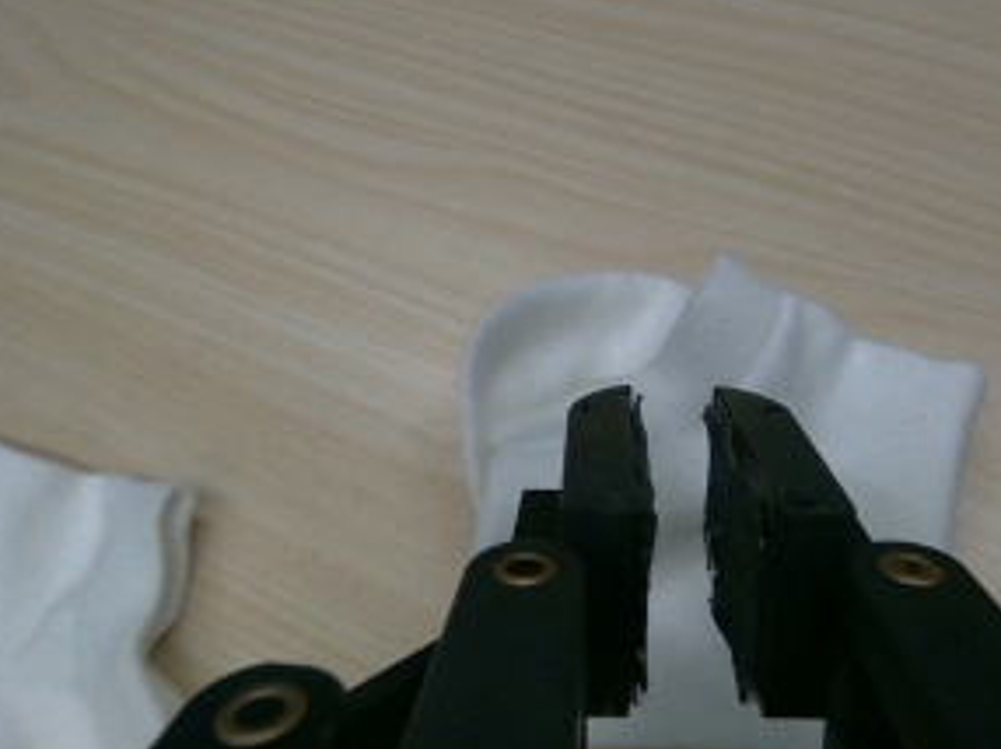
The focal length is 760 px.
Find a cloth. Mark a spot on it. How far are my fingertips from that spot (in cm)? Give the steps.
Where the fingertips would meet: at (664, 446), depth ≈ 11.2 cm
Cloth: at (586, 334), depth ≈ 15.6 cm
Forward = object depth - fingertip depth = 15.6 - 11.2 = 4.4 cm
Right of the fingertips ≈ -1.2 cm
Down from the fingertips ≈ -2.0 cm
Total distance = sqrt(forward^2 + right^2 + down^2) = sqrt(4.4^2 + (-1.2)^2 + (-2.0)^2) = 5.0 cm
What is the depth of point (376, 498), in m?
0.15
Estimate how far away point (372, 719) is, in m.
0.06
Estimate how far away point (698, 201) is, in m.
0.19
